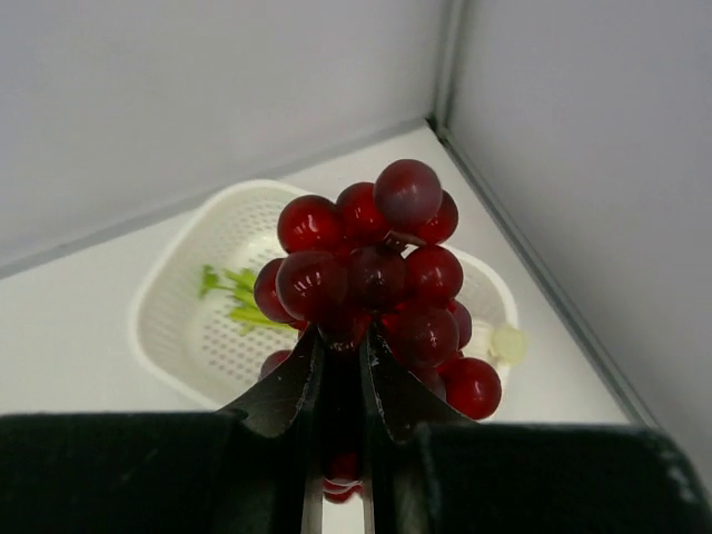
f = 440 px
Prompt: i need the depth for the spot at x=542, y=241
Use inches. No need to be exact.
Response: 21 inches

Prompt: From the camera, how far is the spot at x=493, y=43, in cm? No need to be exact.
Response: 48 centimetres

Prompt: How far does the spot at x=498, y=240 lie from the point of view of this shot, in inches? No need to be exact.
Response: 21 inches

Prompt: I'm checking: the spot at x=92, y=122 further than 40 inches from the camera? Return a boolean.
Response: false

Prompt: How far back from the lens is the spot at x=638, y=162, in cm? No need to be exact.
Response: 36 centimetres

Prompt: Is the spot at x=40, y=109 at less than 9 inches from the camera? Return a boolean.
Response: false

